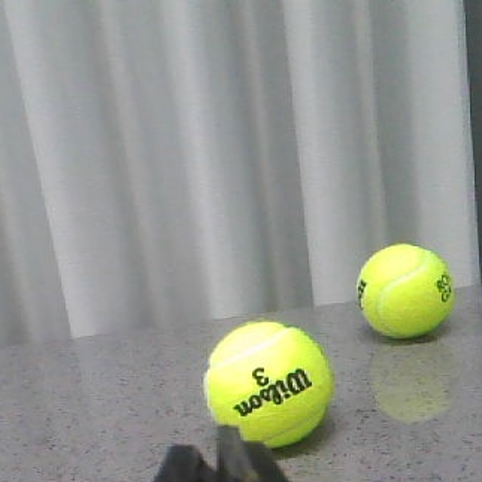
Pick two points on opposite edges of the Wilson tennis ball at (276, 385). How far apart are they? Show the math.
Real span ≈ 6.5 cm
Opposite edges: (208, 366), (329, 400)
Span in pixels = √((329 − 208)² + (400 − 366)²) = 126 px
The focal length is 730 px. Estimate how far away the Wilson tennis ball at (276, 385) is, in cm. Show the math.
Distance = focal length × real span ÷ span in pixels = 730 × 6.5 ÷ 126 = 37.7 cm
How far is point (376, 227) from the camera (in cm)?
66.2
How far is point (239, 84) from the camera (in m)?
0.630
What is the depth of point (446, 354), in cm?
49.0
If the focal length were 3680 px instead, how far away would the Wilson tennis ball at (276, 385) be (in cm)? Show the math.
Distance = focal length × real span ÷ span in pixels = 3680 × 6.5 ÷ 126 = 189.8 cm
